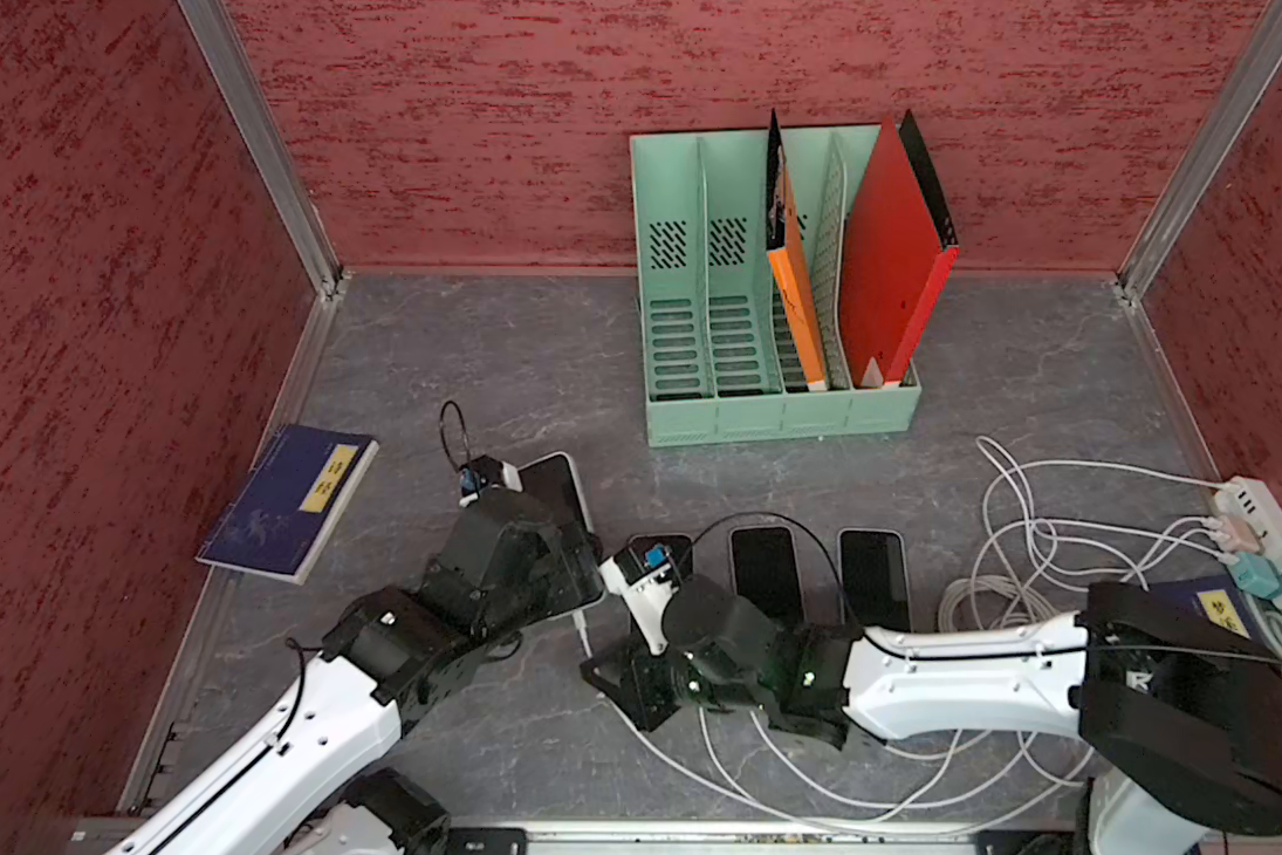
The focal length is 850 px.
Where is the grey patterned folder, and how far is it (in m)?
(834, 183), 1.049 m
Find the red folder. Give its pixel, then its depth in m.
(892, 300), 0.925 m
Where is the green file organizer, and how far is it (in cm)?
(722, 364), 112.8 cm
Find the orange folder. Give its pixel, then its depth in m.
(783, 246), 0.829 m
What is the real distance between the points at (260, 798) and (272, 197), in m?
0.86
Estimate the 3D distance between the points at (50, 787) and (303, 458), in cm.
38.8
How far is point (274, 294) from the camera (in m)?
1.15
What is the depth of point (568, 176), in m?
1.14
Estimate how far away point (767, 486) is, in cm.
101.2
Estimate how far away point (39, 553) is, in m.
0.73
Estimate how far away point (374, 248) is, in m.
1.24
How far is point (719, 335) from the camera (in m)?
1.16
